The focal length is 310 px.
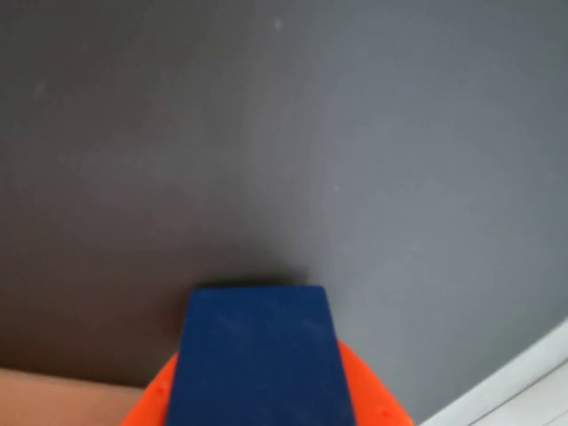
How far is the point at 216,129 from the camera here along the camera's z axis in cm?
10.7

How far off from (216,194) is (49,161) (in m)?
0.057

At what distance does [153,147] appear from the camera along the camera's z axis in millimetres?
108

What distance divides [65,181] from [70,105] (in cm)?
2.8

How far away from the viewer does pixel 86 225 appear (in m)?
0.120

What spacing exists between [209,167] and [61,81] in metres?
0.051

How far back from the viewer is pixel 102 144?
4.16 inches

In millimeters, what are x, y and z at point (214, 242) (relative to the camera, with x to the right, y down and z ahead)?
(-29, 11, 131)

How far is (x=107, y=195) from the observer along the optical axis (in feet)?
0.377

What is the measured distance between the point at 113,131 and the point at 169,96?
2.3cm

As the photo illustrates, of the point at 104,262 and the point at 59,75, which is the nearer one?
the point at 59,75

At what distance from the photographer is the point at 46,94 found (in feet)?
0.316

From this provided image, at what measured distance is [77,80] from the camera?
9.5 centimetres

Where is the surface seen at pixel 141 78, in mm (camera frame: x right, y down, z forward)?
(-44, -43, 97)

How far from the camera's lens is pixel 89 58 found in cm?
9.3

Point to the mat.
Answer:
(355, 133)
